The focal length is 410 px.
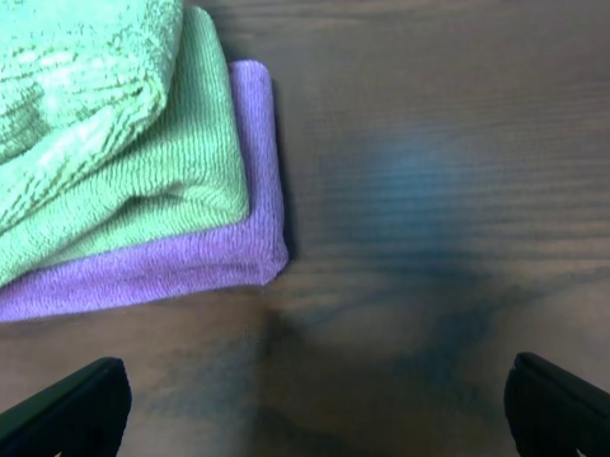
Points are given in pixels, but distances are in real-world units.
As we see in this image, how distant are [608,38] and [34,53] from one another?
0.281 m

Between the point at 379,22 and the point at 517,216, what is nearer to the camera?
the point at 517,216

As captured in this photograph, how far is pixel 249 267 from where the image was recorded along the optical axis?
0.584ft

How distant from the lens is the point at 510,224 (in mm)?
187

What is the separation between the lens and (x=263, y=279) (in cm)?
18.5

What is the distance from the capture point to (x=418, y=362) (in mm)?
165

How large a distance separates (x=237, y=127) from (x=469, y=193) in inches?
4.53

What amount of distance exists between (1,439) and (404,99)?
0.221 m

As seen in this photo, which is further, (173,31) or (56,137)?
(173,31)

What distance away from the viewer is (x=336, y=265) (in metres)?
0.189

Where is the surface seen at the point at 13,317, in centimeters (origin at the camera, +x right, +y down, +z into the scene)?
(-13.4, 4.1, 19.0)

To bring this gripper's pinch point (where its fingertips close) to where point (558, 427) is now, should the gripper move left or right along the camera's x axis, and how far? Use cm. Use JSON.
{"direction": "right", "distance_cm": 4.2}

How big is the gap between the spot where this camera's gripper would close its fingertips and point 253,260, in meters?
0.083

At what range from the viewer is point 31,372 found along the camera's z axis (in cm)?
18.5

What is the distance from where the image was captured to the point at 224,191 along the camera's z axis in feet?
0.521

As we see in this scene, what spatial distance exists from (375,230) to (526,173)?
7.9 centimetres

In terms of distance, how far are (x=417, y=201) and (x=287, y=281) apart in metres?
0.073

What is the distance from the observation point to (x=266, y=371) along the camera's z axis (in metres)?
0.172

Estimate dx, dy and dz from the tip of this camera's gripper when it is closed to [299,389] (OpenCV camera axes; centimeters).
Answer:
(-0.3, 3.1, 7.1)

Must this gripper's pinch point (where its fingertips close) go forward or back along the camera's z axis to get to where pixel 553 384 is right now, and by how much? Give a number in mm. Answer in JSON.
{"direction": "back", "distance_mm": 21}

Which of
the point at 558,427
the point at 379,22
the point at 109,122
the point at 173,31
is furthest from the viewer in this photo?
the point at 379,22

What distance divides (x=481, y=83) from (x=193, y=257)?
0.592 ft

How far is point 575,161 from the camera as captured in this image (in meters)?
0.197

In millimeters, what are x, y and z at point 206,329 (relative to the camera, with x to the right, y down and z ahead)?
(-44, 45, 183)

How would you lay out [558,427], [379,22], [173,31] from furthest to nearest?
1. [379,22]
2. [173,31]
3. [558,427]

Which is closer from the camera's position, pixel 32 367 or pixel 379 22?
pixel 32 367

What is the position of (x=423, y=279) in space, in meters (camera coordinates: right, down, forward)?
(0.052, 0.023, 0.180)
